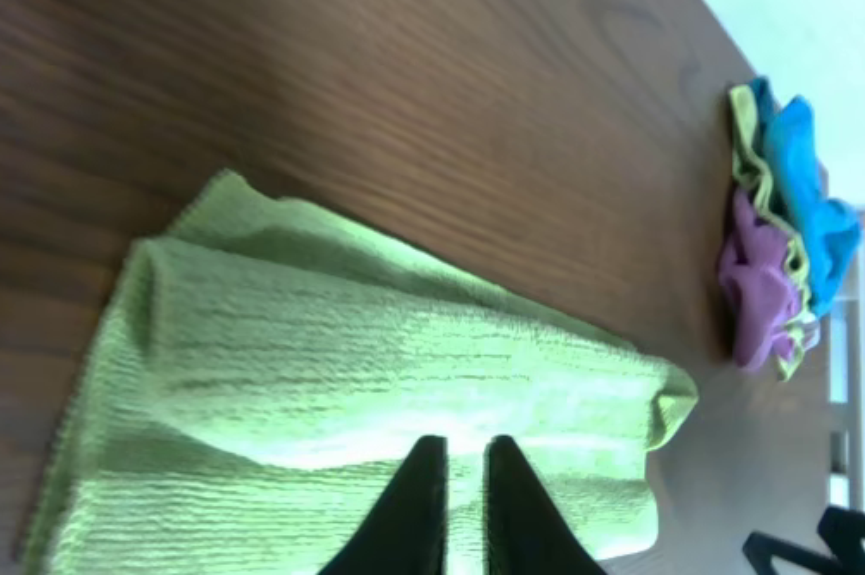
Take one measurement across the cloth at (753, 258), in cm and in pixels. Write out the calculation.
Real size: about 14.8 cm
Endpoints: (739, 187), (772, 349)
Size in pixels = sqrt((772 - 739)^2 + (349 - 187)^2) = 165 px
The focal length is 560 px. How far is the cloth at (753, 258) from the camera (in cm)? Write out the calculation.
Depth = focal length * real size / size in pixels = 560 * 14.8 / 165 = 50.2 cm
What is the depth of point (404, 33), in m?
0.226
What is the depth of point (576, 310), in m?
0.315
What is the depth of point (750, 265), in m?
0.466
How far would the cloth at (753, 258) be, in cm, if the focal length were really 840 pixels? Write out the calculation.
Depth = focal length * real size / size in pixels = 840 * 14.8 / 165 = 75.3 cm
